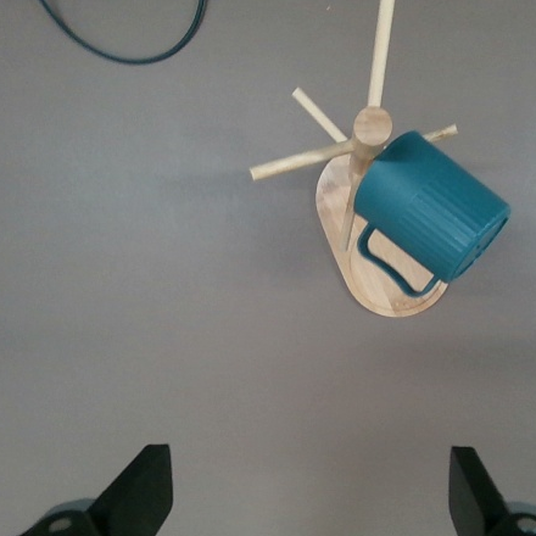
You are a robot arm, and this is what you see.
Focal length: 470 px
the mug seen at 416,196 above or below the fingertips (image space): above
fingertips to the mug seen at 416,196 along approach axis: 18cm
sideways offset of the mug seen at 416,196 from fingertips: right: 6cm
